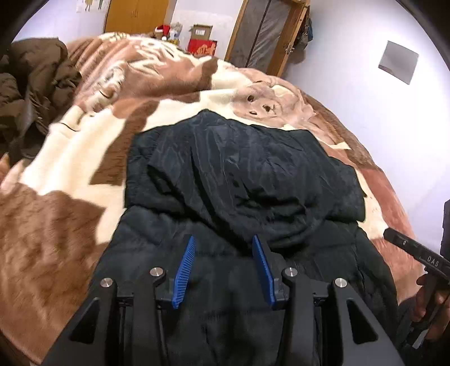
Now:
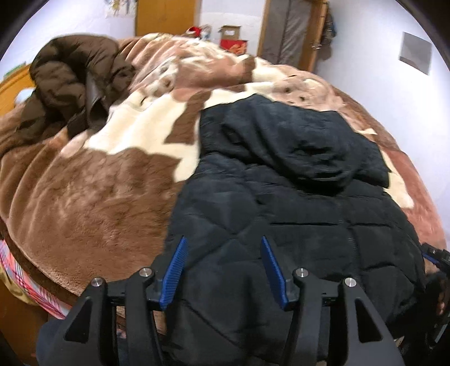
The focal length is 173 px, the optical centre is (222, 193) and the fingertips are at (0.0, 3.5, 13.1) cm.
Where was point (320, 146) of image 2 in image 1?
[282, 197]
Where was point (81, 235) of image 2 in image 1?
[22, 306]
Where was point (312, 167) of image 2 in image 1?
[267, 229]
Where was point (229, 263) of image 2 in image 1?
out of view
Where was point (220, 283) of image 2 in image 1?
out of view
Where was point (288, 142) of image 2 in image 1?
[236, 190]
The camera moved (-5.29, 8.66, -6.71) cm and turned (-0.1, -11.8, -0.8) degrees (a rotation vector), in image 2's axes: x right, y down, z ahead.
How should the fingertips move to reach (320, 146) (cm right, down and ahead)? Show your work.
In image 1: (282, 197)
Lens distortion: too large to triangulate
Estimated depth ≈ 25.8 cm
Right of the camera ≈ 17.2 cm
Down from the camera ≈ -8.1 cm
From the fingertips = (right, down, depth) - fingertips = (17.2, -8.1, 25.8) - (0.0, 3.5, 13.1) = (17.2, -11.6, 12.7) cm
Between the fingers? no
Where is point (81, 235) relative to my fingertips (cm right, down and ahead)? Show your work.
In image 1: (22, 306)
Lens distortion: too large to triangulate
Estimated depth ≈ 17.9 cm
Right of the camera ≈ -20.0 cm
Down from the camera ≈ 6.0 cm
From the fingertips = (right, down, depth) - fingertips = (-20.0, 6.0, 17.9) - (0.0, 3.5, 13.1) = (-20.0, 2.5, 4.8) cm
Between the fingers? no
